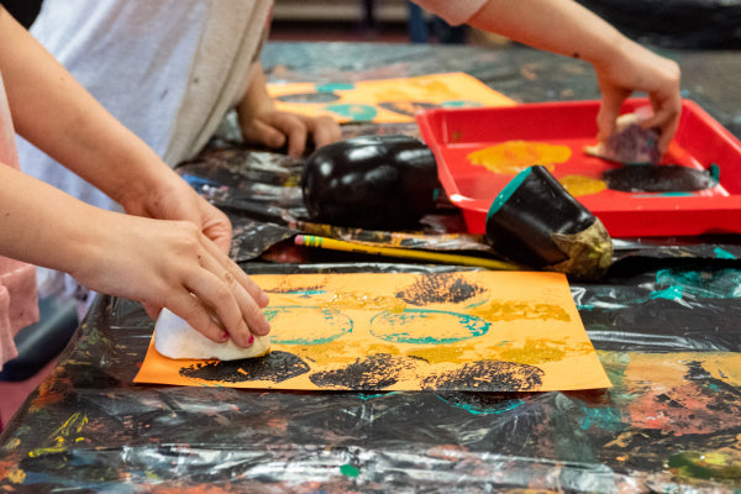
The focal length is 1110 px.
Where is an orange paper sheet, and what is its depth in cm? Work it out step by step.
Position in the image: (409, 335)
Endpoints: (150, 346), (583, 327)
Apparent size = √((583 − 150)² + (346 − 327)²) = 433 px
Physical size ≈ 29.0 cm
Depth = focal length × physical size / apparent size = 1110 × 29.0 / 433 = 74.3 cm
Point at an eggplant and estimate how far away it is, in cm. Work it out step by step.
Position in the image: (371, 183)
Endpoints: (301, 187), (437, 179)
Apparent size = √((437 − 301)² + (187 − 179)²) = 136 px
Physical size ≈ 11.0 cm
Depth = focal length × physical size / apparent size = 1110 × 11.0 / 136 = 89.8 cm
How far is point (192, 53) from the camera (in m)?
1.050
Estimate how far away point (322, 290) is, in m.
0.813
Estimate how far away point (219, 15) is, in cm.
104.8
